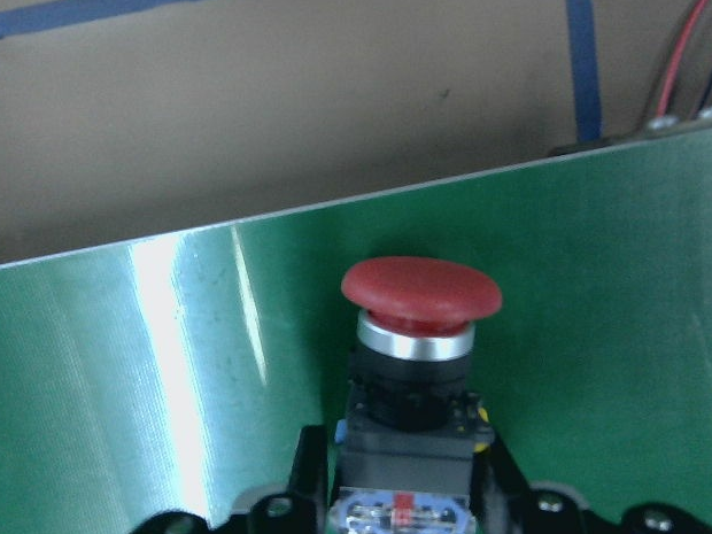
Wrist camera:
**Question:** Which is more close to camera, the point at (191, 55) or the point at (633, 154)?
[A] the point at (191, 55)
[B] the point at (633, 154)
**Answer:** [B] the point at (633, 154)

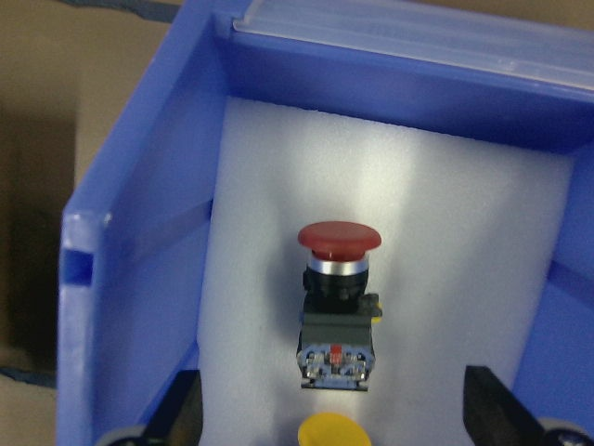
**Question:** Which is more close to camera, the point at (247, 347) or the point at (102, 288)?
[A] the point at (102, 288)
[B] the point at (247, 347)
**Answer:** [A] the point at (102, 288)

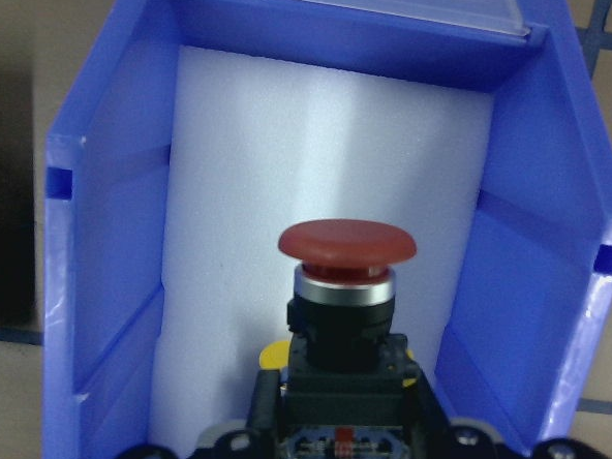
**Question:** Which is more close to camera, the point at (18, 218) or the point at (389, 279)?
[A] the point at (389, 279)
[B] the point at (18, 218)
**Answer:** [A] the point at (389, 279)

